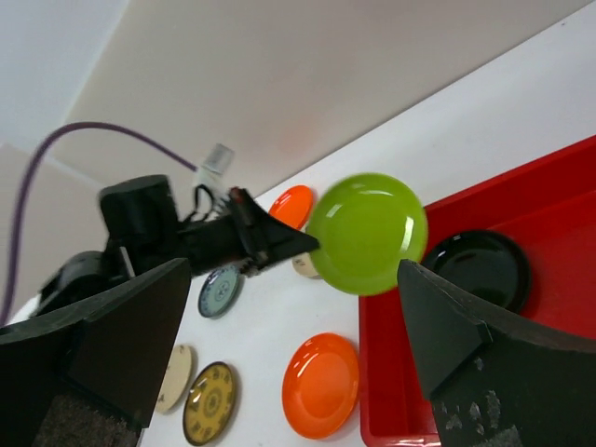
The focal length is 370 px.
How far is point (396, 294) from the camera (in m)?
0.547
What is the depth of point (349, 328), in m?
0.581
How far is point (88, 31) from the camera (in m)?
0.697
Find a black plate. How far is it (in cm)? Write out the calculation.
Location: (480, 261)
Opposite edges: (441, 241), (530, 285)
Apparent span = sqrt((530 - 441)^2 + (285 - 241)^2) = 99 px
Actual span: about 12.8 cm
Depth = focal length * actual span / apparent span = 370 * 12.8 / 99 = 47.8 cm
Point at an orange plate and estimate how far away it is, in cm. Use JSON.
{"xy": [319, 390], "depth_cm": 55.3}
